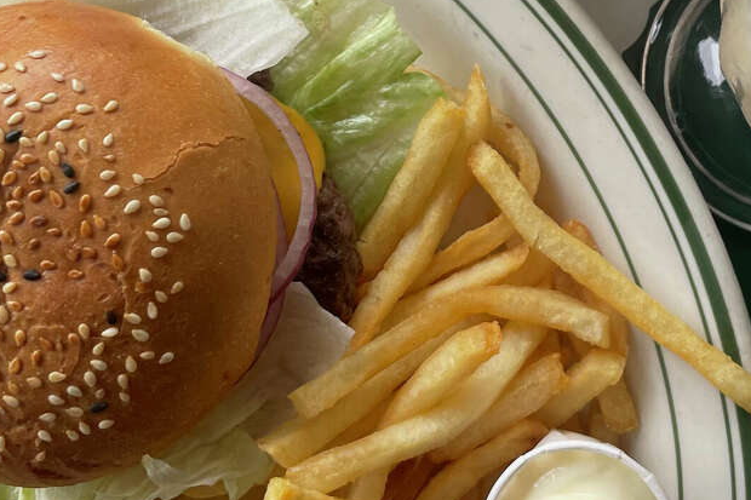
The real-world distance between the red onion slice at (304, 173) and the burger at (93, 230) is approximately 6.1 centimetres.
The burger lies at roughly 33.7 centimetres from the camera.
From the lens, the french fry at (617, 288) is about 36.5 centimetres away.
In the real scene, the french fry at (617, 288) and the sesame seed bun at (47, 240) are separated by 13.5 centimetres, point to point.
